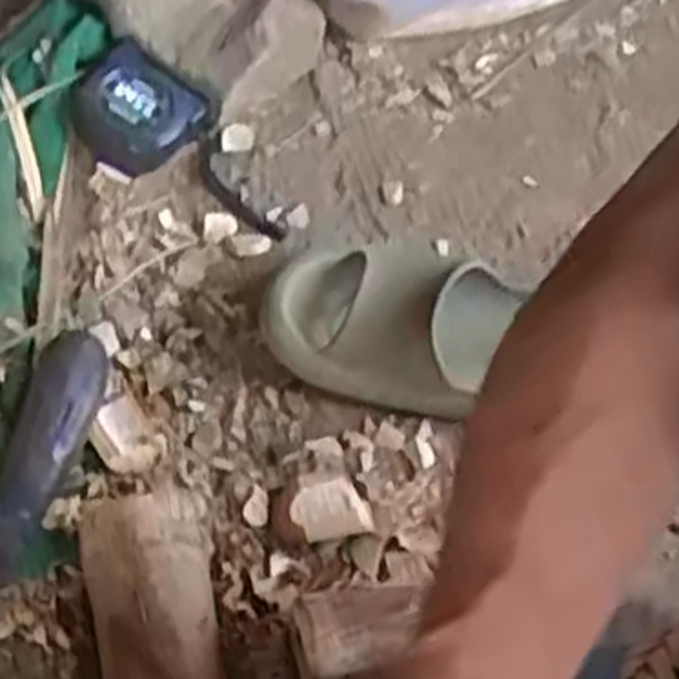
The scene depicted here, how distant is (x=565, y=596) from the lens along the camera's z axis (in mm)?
399

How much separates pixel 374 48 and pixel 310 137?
107 mm

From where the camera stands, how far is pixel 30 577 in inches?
26.28

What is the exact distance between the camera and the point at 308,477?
72.8 centimetres

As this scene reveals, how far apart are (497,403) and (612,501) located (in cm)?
5.1

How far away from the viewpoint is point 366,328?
2.453 ft

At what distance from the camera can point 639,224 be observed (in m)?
0.422

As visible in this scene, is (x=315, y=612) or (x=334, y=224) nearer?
(x=315, y=612)

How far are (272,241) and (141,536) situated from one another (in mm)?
258

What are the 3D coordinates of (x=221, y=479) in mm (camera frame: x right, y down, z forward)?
(-74, 87, 725)

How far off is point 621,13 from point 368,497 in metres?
0.490

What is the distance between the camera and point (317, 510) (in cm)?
71.1

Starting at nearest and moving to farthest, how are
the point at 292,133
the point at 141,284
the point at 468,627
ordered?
the point at 468,627 < the point at 141,284 < the point at 292,133

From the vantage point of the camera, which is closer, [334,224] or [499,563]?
[499,563]

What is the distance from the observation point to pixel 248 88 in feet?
2.813

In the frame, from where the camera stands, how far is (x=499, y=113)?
0.918 meters

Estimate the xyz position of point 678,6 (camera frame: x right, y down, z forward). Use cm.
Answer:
(26.6, -26.6, 100.1)

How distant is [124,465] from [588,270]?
1.210ft

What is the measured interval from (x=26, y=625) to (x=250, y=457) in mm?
172

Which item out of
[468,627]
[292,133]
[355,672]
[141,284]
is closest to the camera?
[468,627]

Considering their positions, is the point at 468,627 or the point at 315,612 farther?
the point at 315,612

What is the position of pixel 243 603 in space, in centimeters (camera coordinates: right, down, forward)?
(-5.6, 15.3, 68.0)

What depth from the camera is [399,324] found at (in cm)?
75.4
